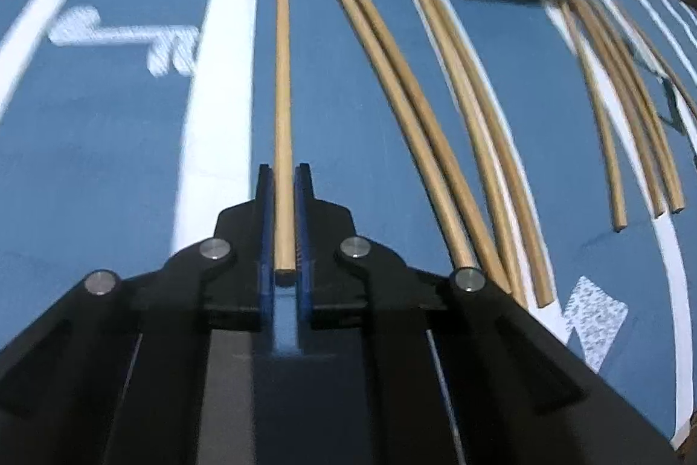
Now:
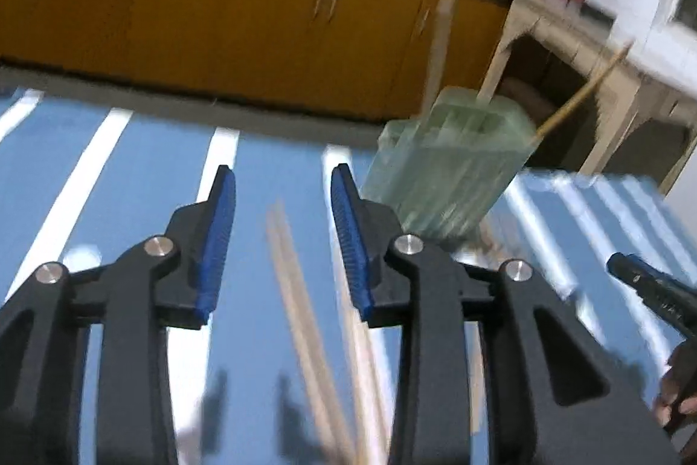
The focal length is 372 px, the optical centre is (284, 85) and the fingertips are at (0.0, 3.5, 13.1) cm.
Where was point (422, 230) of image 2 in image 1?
out of view
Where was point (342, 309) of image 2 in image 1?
[431, 35]
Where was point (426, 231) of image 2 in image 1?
out of view
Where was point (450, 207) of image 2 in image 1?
out of view
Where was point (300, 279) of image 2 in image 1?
[369, 4]
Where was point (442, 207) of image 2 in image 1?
out of view
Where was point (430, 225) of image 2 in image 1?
out of view
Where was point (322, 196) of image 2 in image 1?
out of view
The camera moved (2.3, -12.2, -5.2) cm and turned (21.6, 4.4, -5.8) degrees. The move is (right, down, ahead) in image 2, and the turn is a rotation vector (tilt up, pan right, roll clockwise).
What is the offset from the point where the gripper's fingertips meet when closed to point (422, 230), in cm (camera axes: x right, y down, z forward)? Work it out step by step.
Same point in image 1: out of view, so can't triangulate
Depth ≈ 31.1 cm
Right of the camera ≈ 12.9 cm
Down from the camera ≈ 13.5 cm
From the fingertips = (right, down, depth) - fingertips = (12.9, 13.5, 31.1) - (0.0, 3.5, 13.1) = (12.9, 10.0, 18.0) cm
Would the fingertips close on that exact spot? no
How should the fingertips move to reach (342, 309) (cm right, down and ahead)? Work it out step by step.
Same point in image 1: (431, 35)
Lens distortion: too large to triangulate
Depth ≈ 26.1 cm
Right of the camera ≈ 4.7 cm
Down from the camera ≈ 18.2 cm
From the fingertips = (right, down, depth) - fingertips = (4.7, 18.2, 26.1) - (0.0, 3.5, 13.1) = (4.7, 14.7, 13.0) cm
Would the fingertips close on that exact spot? no
